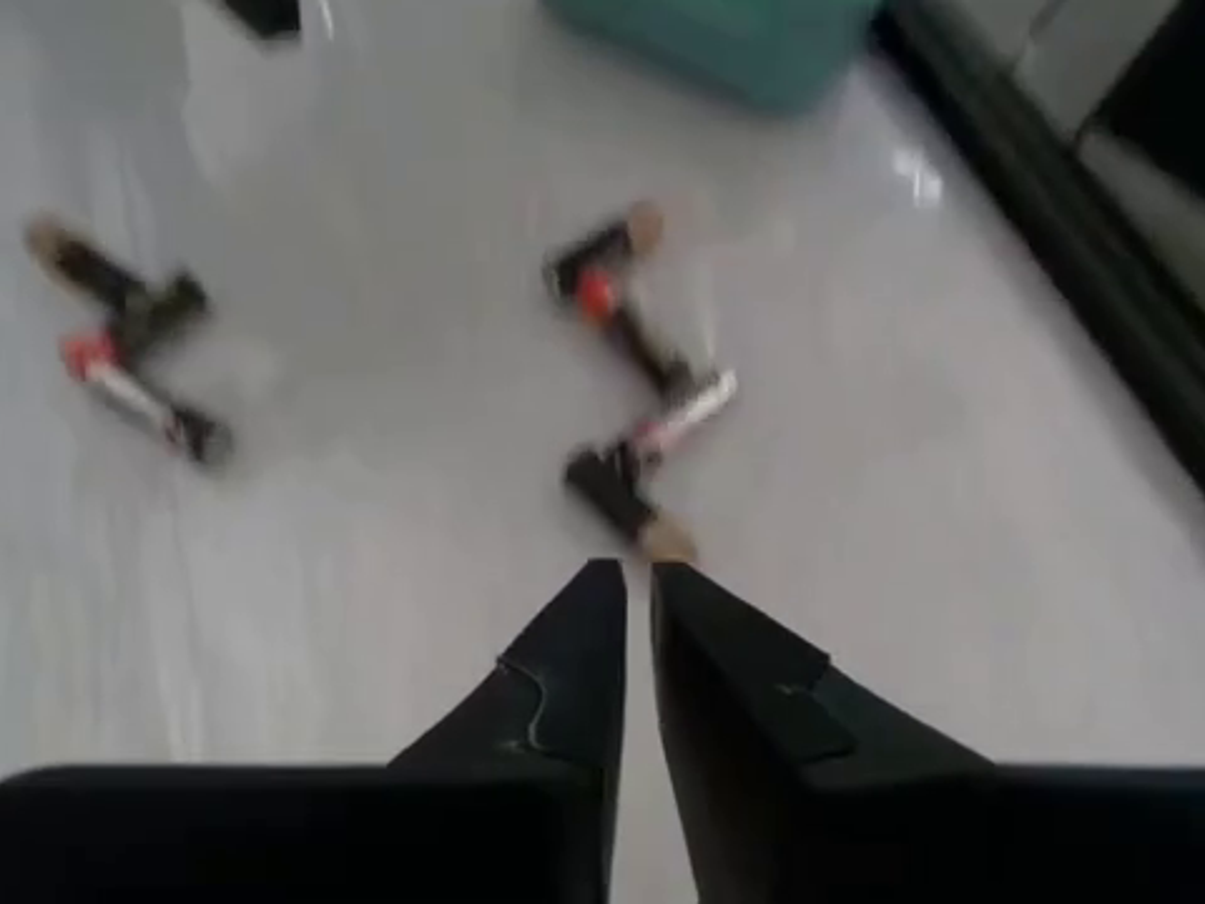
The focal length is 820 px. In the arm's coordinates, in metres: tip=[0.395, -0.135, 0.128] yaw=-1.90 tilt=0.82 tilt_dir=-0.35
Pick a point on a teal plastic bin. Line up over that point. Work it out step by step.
Teal plastic bin: at (766, 48)
Spot straight below the gripper: (581, 734)
Error right in the image ≈ 0.072 m
Error up in the image ≈ 0.245 m
Image right, in the arm's axes = (cos(yaw), sin(yaw)) = (cos(-1.90), sin(-1.90)) = (-0.323, -0.946)
Image up, in the arm's axes = (-sin(yaw), cos(yaw)) = (0.946, -0.323)
Move = error right × image right + error up × image up = 0.072 × (-0.323, -0.946) + 0.245 × (0.946, -0.323) = (0.209, -0.147) m
New position = tip + move = (0.395, -0.135) + (0.209, -0.147) = (0.604, -0.282) m
Length of the move = √(0.209² + (-0.147)²) = 0.256 m
Lined up before the move (within 0.02 m)? 0.256 ≥ 0.02, so no
